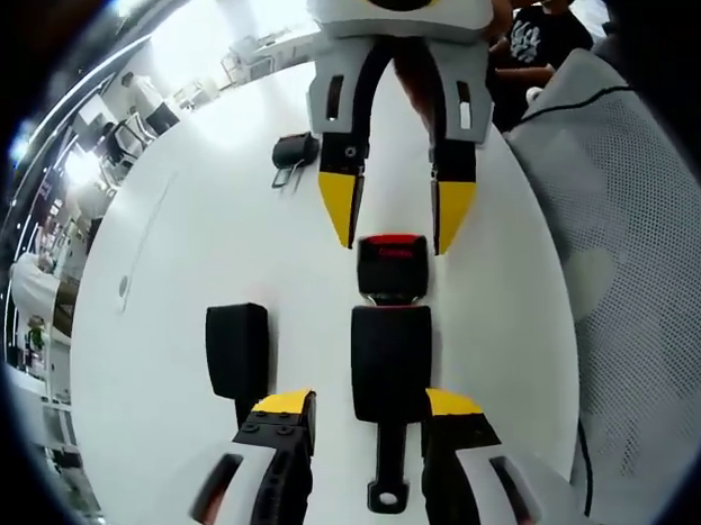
Input: The spot at column 360, row 419 and the spot at column 526, row 410: distance (m)?
Output: They're about 0.122 m apart.
Input: Estimate, in the real 3D scene, the distance from the spot at column 424, row 180 to the spot at column 540, row 268. [m]
Output: Around 0.135 m, point to point.
Input: Tell me which of the spot at column 486, row 170 and the spot at column 540, row 268 is more distant from the lens.
Output: I'd go with the spot at column 486, row 170.
Input: What depth does the camera see the spot at column 526, row 410 at (m)?
Output: Maybe 0.112 m.
Input: From where this photo was taken, how far away is the spot at column 424, row 180 (m)?
Output: That's 0.214 m.
